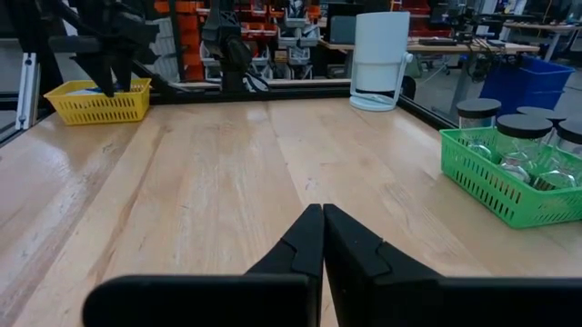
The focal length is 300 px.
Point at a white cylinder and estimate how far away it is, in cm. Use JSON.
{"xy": [380, 26], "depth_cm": 55.9}
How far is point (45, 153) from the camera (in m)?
0.432
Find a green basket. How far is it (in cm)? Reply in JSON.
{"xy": [526, 207], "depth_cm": 28.9}
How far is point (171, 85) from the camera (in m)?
0.636
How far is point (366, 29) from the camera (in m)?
0.576
